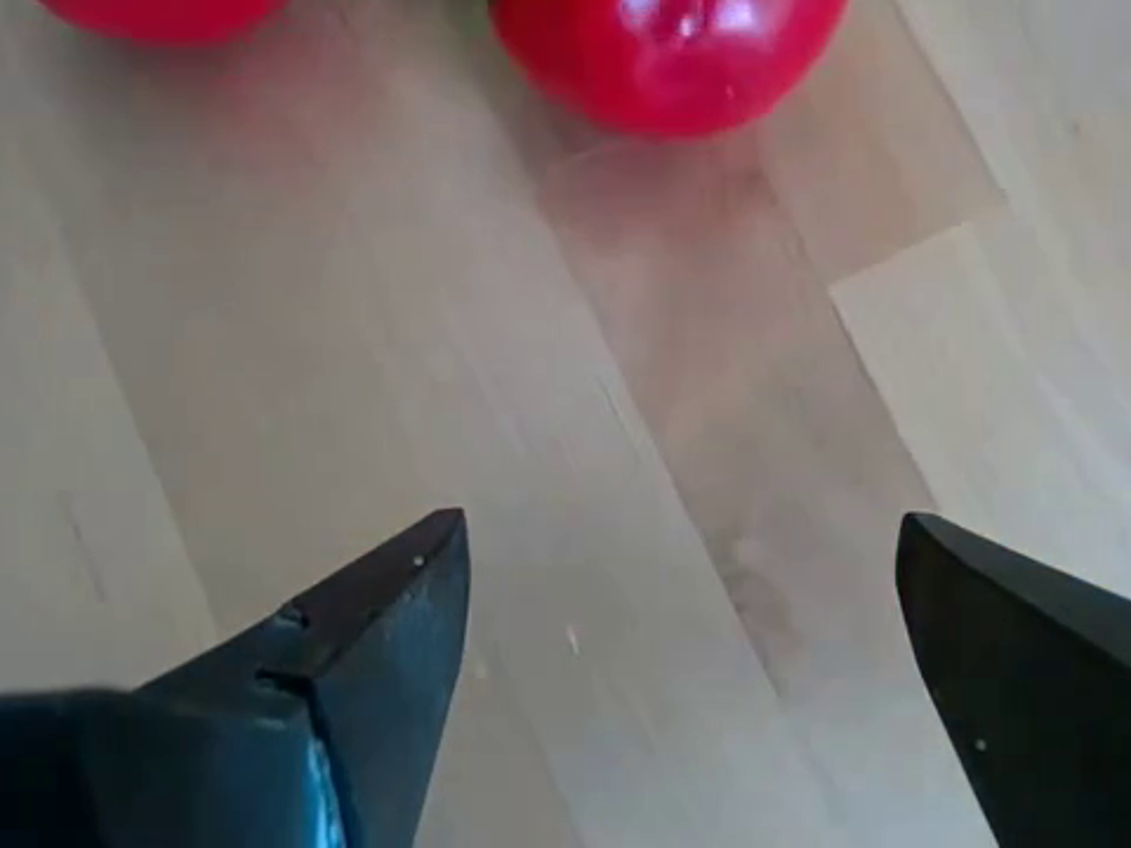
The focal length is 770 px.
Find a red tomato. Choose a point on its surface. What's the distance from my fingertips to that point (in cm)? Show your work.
Where the fingertips would meet: at (696, 557), depth ≈ 10.9 cm
Red tomato: at (672, 67), depth ≈ 12.9 cm
Forward = object depth - fingertip depth = 12.9 - 10.9 = 2.0 cm
Right of the fingertips ≈ -0.2 cm
Down from the fingertips ≈ -7.9 cm
Distance = √(forward² + right² + down²) = √(2.0² + (-0.2)² + (-7.9)²) = 8.2 cm
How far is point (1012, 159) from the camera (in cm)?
17.1
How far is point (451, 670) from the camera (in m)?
0.094
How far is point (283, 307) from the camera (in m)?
0.159
